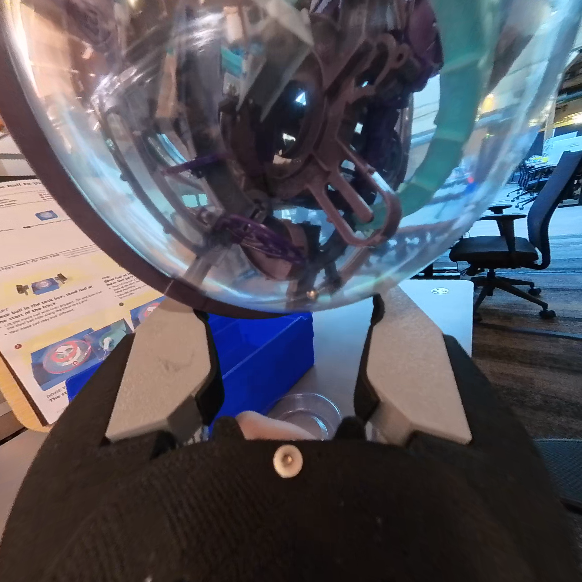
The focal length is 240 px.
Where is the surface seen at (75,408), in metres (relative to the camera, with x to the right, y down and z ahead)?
(-0.056, 0.030, 0.063)

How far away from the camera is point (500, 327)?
1607mm

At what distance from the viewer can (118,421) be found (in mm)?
60

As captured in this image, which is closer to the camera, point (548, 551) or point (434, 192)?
point (548, 551)

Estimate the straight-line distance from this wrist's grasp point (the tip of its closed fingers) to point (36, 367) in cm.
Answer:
41.2

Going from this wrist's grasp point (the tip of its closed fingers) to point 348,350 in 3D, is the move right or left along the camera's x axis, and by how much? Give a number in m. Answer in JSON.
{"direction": "right", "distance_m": 0.102}

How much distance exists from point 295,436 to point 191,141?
112 millimetres

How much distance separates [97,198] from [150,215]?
0.044 feet

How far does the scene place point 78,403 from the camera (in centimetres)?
6.4

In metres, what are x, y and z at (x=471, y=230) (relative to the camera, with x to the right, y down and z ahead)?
(2.672, -0.895, 3.614)

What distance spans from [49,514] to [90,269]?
0.487 meters

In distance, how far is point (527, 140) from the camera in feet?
0.210

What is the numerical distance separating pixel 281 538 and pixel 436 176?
8.8 centimetres

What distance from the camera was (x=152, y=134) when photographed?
0.204ft

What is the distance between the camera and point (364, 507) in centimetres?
4.4

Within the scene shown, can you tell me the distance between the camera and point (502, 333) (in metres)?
1.546

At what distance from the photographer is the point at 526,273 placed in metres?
2.282

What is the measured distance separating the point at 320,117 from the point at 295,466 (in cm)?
8.3

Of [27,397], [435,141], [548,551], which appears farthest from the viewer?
[27,397]

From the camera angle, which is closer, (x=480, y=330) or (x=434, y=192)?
(x=434, y=192)

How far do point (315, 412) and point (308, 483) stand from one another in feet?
0.979

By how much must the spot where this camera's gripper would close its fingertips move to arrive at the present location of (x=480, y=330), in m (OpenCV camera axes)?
(1.262, 0.277, 1.475)

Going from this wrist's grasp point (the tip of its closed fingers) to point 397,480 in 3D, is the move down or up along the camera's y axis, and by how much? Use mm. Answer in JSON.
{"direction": "down", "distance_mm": 52}

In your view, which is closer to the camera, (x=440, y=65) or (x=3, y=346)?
(x=440, y=65)

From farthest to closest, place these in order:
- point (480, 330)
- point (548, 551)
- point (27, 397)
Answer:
point (480, 330)
point (27, 397)
point (548, 551)

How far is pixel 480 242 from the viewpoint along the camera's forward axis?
6.003ft

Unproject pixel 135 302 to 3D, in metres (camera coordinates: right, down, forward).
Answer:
(-0.279, 0.021, 0.439)
